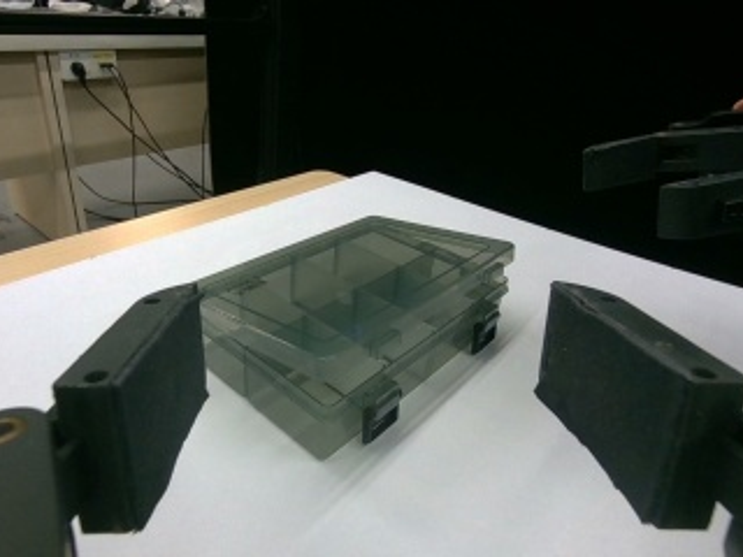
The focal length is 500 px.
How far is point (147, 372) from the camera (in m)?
0.076
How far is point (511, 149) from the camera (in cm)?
102.4
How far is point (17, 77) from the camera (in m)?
1.394
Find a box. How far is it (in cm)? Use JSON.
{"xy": [356, 335], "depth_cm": 25.7}
